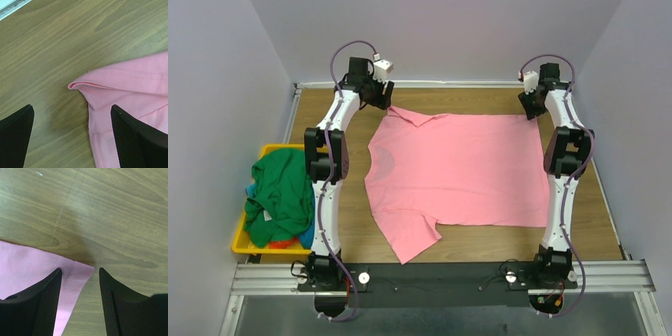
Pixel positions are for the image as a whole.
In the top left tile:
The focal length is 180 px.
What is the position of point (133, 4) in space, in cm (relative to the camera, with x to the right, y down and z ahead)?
(6.0, -9.6, 21.7)

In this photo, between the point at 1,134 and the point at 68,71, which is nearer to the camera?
the point at 1,134

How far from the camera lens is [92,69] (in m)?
0.216

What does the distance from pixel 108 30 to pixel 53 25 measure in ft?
0.219

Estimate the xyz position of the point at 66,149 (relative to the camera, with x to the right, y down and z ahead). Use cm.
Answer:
(-2.2, 7.9, 21.5)

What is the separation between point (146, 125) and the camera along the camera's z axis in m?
0.099

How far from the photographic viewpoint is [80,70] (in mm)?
215

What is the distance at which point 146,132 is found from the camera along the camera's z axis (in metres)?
0.088

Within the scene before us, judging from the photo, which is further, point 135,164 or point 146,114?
point 146,114

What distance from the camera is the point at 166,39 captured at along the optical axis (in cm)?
21.8

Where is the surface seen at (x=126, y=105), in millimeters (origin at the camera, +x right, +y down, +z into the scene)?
(50, 25, 216)

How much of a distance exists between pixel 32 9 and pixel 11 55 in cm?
6.2

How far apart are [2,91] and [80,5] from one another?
0.141m

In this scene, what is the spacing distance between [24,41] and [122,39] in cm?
11.8

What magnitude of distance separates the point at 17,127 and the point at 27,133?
2.5 cm

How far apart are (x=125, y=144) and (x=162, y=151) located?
4.7 cm

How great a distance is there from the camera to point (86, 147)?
0.215 metres

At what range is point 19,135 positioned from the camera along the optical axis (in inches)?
4.37

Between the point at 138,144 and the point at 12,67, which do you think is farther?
the point at 12,67

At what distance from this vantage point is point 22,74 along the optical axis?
214 mm

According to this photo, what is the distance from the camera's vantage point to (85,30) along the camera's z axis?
21.6cm
